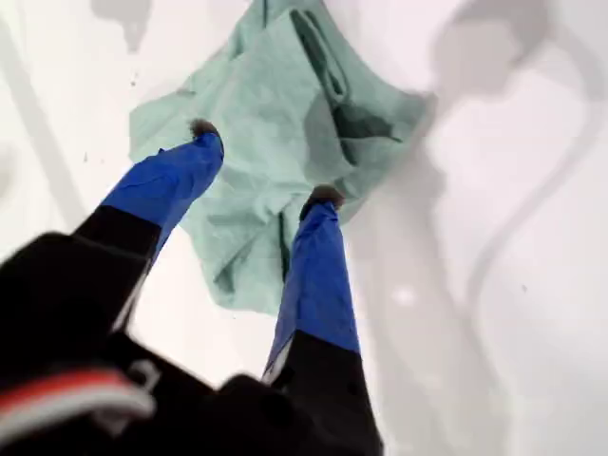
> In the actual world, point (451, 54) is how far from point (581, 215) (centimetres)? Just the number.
10.7
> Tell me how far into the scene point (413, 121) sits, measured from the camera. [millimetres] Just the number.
257
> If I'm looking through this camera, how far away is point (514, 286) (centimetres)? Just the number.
25.9
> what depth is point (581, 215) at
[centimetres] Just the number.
24.0
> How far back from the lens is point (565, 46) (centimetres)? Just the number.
22.8
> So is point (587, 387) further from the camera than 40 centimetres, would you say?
No.
